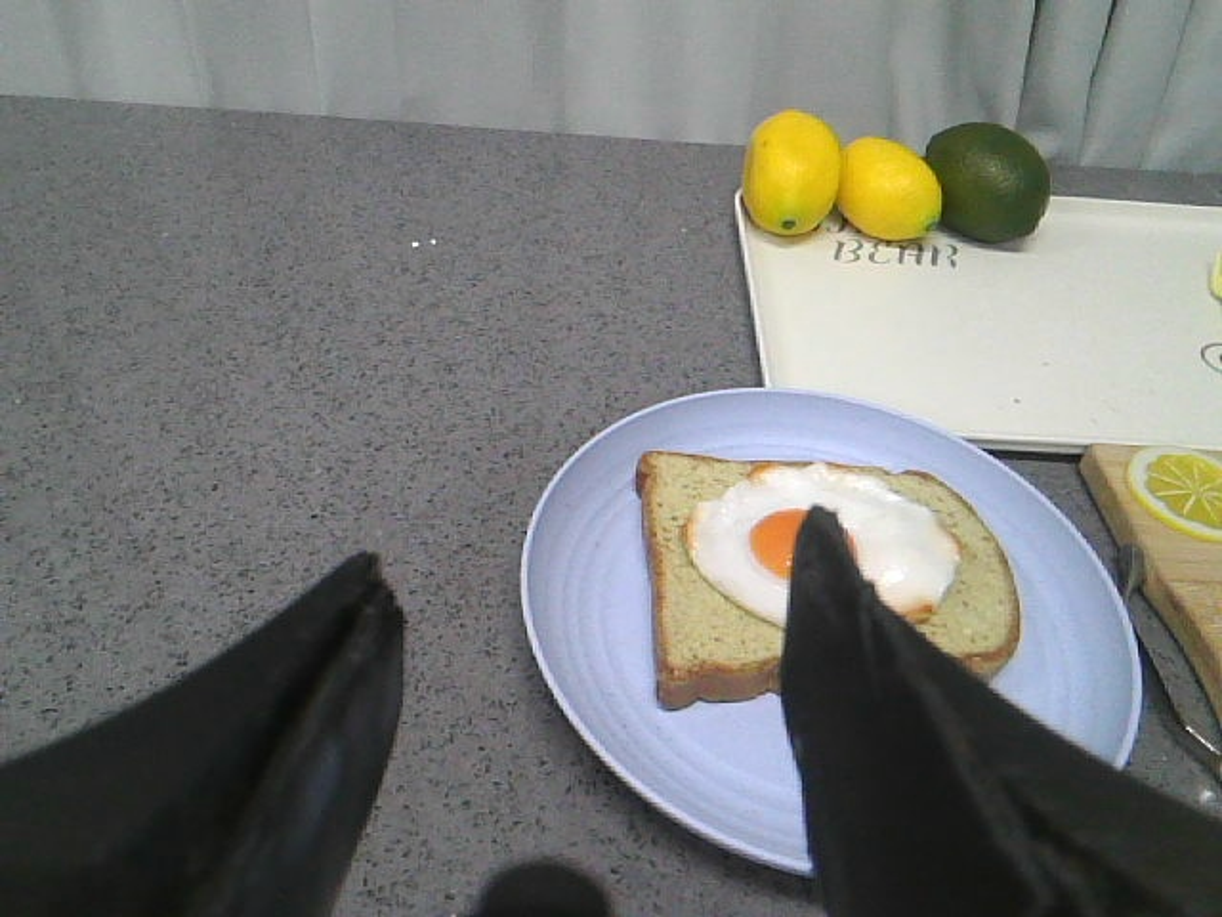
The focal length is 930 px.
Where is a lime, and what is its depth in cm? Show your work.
Pixel: (990, 170)
Opposite edges: (976, 122), (1006, 239)
Span in the image = sqrt((1006 - 976)^2 + (239 - 122)^2) = 121 px
Actual span ≈ 7.7 cm
Distance = focal length * actual span / span in the image = 930 * 7.7 / 121 = 59.2 cm
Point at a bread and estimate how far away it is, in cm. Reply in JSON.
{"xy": [715, 650], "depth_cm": 33.4}
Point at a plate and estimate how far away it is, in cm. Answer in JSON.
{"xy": [715, 765], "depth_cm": 32.4}
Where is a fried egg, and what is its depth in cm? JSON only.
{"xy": [739, 535], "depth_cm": 36.5}
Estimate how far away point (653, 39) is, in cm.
67.3
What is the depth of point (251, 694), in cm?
8.0
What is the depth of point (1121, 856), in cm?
6.3
